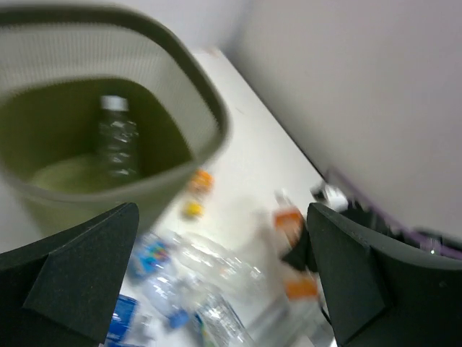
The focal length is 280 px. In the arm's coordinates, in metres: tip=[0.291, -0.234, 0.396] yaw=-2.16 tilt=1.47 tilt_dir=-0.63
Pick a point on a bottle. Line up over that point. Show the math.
Bottle: at (118, 131)
Spot straight below the gripper: (137, 303)
Gap right in the image ≈ -0.085 m
Gap up in the image ≈ 0.246 m
Image right, in the arm's axes = (cos(yaw), sin(yaw)) = (cos(-2.16), sin(-2.16)) = (-0.556, -0.831)
Image up, in the arm's axes = (-sin(yaw), cos(yaw)) = (0.831, -0.556)
Move = gap right × image right + gap up × image up = -0.085 × (-0.556, -0.831) + 0.246 × (0.831, -0.556) = (0.252, -0.066) m
Goal = tip + move = (0.291, -0.234) + (0.252, -0.066) = (0.543, -0.300) m
Distance to move = √(0.252² + (-0.066)²) = 0.260 m
Lined up before moving (within 0.02 m)? 0.260 ≥ 0.02, so no
